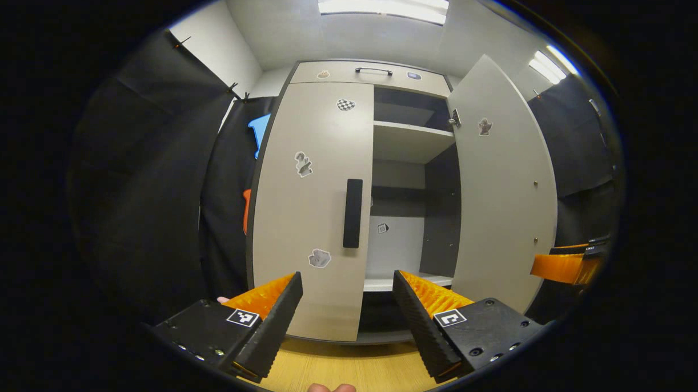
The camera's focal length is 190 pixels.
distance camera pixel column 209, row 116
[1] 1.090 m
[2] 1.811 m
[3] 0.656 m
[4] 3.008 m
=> [3]
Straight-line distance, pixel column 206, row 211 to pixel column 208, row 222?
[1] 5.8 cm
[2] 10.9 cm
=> [1]
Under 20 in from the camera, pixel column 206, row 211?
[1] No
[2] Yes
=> [1]
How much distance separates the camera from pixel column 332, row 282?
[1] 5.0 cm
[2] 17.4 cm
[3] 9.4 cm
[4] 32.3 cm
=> [4]
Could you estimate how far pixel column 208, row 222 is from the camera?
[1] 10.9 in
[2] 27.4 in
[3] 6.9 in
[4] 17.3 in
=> [2]
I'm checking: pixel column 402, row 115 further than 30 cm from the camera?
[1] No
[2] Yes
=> [2]
